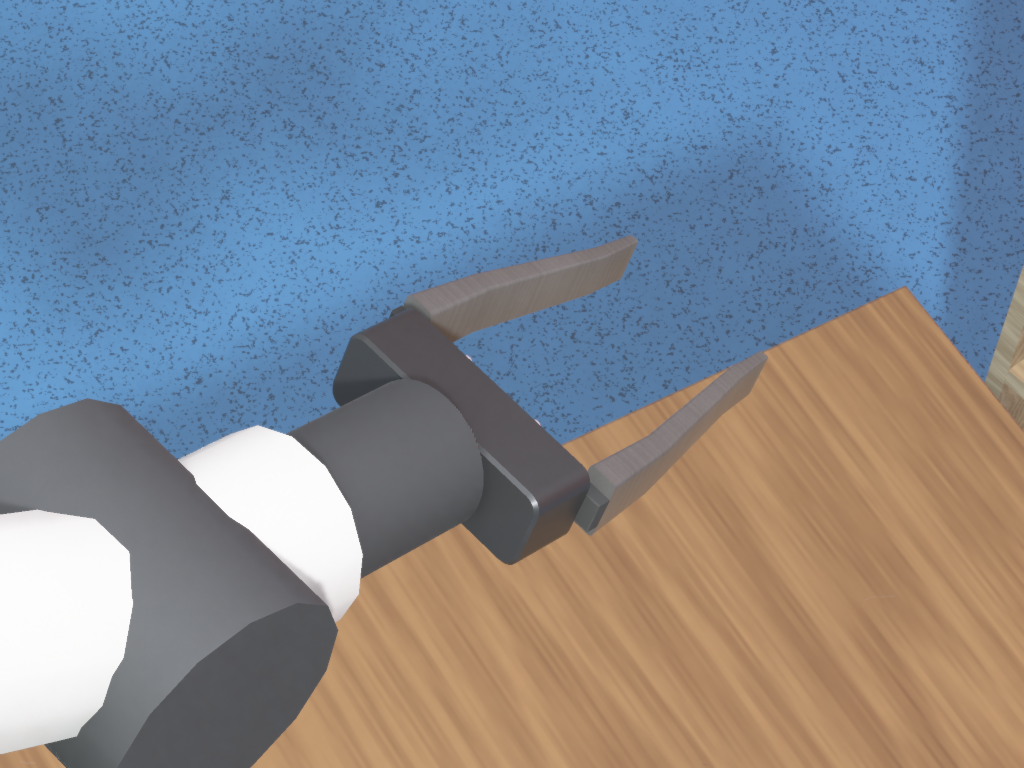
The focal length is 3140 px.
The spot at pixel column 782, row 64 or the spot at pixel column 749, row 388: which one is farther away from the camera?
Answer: the spot at pixel column 782, row 64
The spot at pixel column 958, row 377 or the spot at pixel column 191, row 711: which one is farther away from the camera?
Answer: the spot at pixel column 958, row 377
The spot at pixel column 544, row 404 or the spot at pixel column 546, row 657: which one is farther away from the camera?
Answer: the spot at pixel column 544, row 404
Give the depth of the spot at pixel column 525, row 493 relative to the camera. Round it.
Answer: 1.0 m
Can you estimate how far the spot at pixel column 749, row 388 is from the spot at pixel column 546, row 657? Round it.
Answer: 0.3 m
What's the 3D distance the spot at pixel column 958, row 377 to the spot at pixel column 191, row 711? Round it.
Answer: 0.7 m
